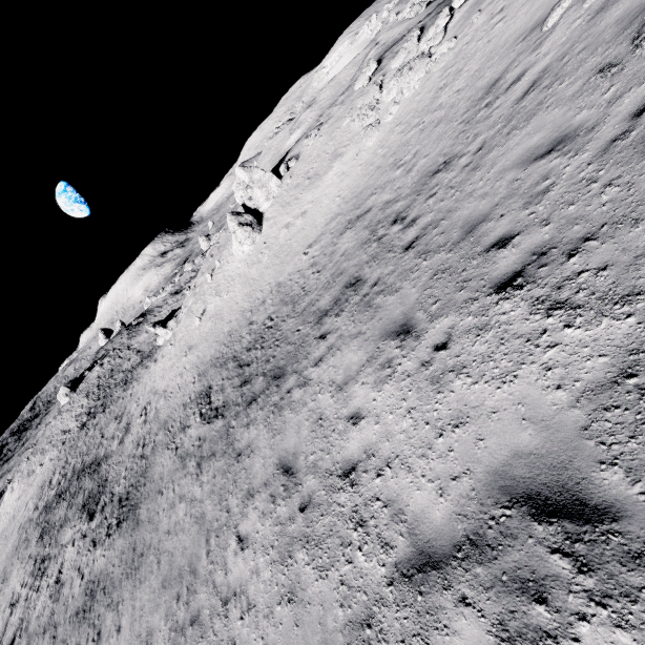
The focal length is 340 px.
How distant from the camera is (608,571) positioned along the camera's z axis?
260cm

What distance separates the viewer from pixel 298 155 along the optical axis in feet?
80.3

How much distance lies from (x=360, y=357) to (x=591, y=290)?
15.2 feet

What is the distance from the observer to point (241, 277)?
77.3 feet

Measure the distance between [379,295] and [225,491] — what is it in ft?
24.4

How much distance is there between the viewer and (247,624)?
6.19m

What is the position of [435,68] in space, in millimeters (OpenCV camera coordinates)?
(4722, -10650, 14254)

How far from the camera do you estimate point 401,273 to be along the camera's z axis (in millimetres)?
8458

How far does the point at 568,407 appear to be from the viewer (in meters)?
3.55

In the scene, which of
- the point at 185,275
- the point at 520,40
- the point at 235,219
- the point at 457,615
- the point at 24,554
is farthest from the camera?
the point at 185,275

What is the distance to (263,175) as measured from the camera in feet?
82.6

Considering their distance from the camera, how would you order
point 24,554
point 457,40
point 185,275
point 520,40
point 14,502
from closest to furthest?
point 520,40
point 457,40
point 24,554
point 14,502
point 185,275

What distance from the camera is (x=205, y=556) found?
8.83 meters

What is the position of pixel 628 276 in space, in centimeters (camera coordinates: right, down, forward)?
(330, -49, 368)

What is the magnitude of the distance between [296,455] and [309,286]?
8087mm

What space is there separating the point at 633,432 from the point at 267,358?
39.4ft

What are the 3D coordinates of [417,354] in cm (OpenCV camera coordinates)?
(171, 58, 611)

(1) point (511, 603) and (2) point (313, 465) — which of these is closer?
(1) point (511, 603)

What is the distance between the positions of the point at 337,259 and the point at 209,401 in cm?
931

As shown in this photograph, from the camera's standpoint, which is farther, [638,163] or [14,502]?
[14,502]

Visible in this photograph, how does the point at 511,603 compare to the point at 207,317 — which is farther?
the point at 207,317

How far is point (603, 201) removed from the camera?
14.7 feet

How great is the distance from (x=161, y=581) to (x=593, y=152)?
14.4 m
